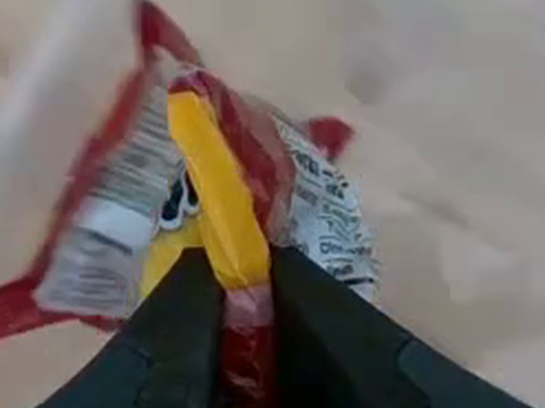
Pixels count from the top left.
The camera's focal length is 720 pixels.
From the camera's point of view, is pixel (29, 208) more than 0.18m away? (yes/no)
yes
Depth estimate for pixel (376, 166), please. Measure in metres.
0.322m
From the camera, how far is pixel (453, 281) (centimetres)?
31.4cm
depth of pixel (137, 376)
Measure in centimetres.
6.6cm
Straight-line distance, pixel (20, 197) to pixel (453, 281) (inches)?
8.2in
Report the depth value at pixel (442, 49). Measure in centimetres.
32.0cm
